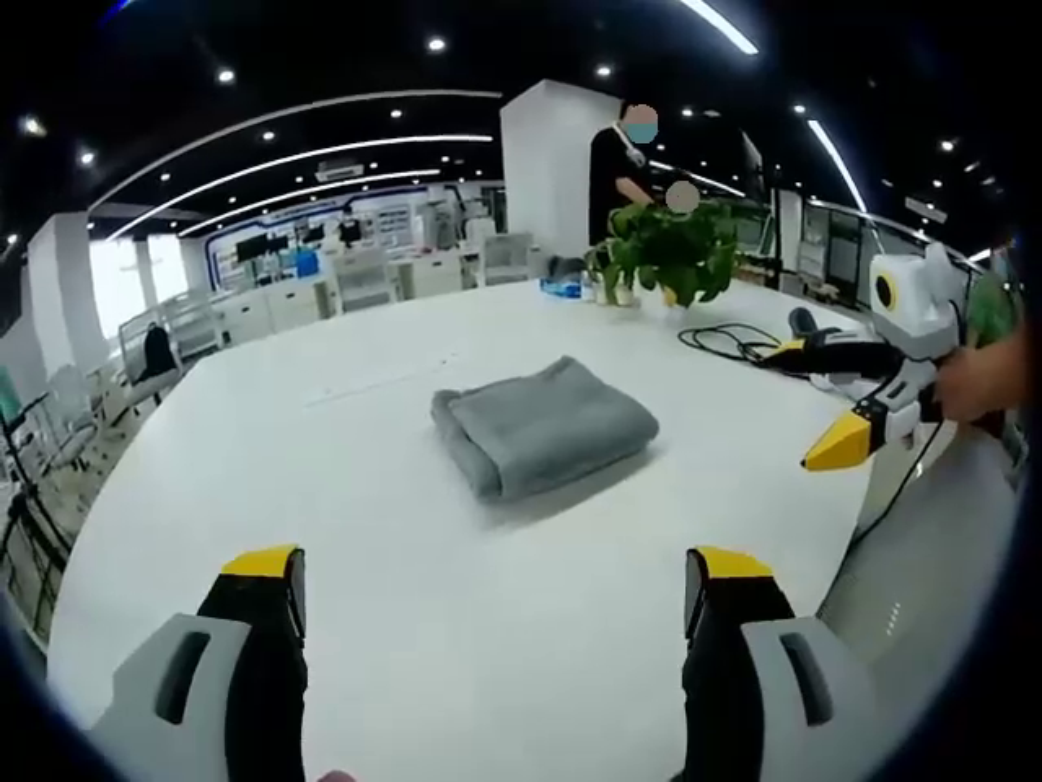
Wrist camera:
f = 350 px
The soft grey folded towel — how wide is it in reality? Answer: 20.6 centimetres
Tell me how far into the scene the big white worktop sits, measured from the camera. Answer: 25.8 centimetres
